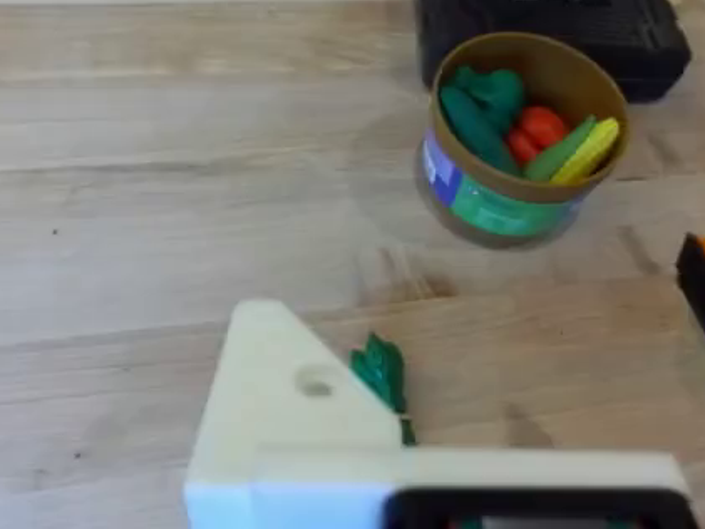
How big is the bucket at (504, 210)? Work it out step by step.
Actual size ≈ 15.6 cm
Edge pixels: (503, 244), (545, 38)
Size in pixels = sqrt((545 - 503)^2 + (244 - 38)^2) = 210 px
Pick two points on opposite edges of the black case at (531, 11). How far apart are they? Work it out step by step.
Actual size ≈ 22.9 cm
Edge pixels: (417, 3), (676, 23)
Size in pixels = sqrt((676 - 417)^2 + (23 - 3)^2) = 260 px
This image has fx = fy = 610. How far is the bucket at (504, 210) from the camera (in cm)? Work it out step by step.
Distance = focal length * actual size / size in pixels = 610 * 15.6 / 210 = 45.3 cm
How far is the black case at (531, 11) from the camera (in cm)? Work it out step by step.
Distance = focal length * actual size / size in pixels = 610 * 22.9 / 260 = 53.7 cm
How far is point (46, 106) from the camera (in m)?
0.49
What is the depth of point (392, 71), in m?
0.55
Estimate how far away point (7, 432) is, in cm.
36.2
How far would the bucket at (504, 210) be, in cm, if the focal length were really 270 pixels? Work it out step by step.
Distance = focal length * actual size / size in pixels = 270 * 15.6 / 210 = 20.1 cm
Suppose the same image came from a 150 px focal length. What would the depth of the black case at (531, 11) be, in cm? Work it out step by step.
Distance = focal length * actual size / size in pixels = 150 * 22.9 / 260 = 13.2 cm
